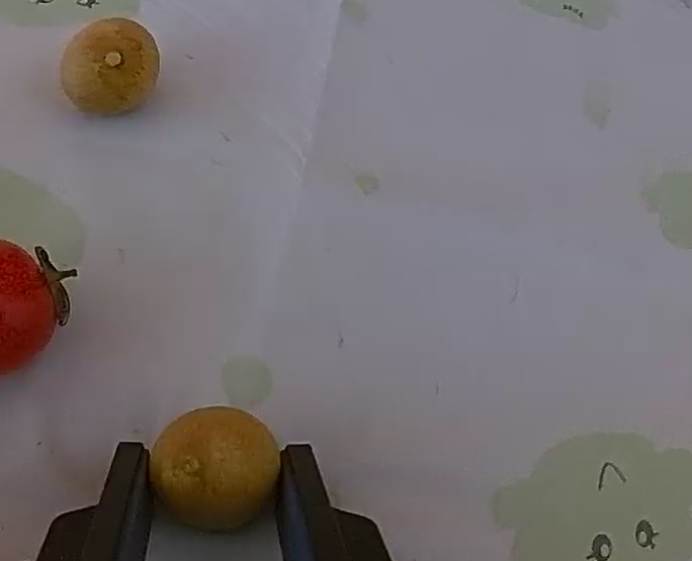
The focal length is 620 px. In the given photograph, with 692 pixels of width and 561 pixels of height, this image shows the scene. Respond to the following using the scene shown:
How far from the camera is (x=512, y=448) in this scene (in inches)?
5.46

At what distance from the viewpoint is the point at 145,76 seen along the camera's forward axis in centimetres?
14.8

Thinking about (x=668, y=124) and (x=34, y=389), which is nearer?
(x=34, y=389)

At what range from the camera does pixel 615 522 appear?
13.7 cm

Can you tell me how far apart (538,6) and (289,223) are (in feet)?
0.520

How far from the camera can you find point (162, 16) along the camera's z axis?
0.178 meters

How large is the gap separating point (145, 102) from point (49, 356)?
0.252ft

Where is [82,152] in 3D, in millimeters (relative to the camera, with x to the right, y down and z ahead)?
(-67, -34, 147)

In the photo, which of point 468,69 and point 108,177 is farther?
point 468,69

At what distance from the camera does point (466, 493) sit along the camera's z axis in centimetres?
13.1

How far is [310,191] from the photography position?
0.517 ft

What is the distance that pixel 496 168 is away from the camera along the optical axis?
0.585 feet

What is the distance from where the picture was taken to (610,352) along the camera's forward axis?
0.521 feet

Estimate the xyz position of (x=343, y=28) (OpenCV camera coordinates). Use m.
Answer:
(0.002, -0.082, 0.192)

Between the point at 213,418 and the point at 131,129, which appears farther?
the point at 131,129

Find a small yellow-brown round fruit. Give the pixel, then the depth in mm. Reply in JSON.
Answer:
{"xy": [213, 467], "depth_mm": 105}

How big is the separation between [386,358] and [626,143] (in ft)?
0.424

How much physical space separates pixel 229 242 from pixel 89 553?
0.275 feet
